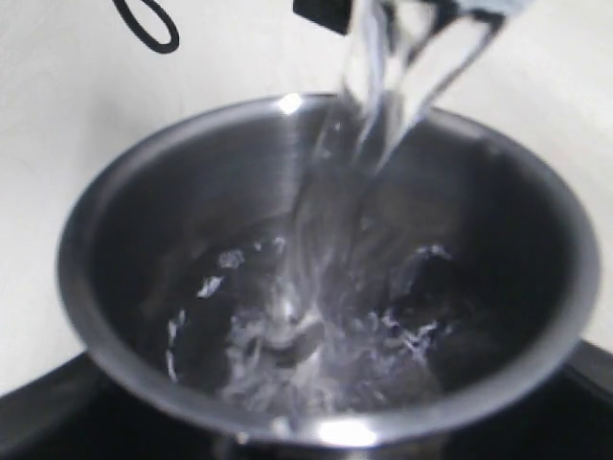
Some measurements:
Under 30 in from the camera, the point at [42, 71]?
yes
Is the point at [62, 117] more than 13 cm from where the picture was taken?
yes
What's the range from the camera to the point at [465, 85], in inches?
11.2
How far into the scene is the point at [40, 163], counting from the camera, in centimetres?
21.6
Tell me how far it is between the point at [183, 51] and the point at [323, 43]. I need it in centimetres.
9.5
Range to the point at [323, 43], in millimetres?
331
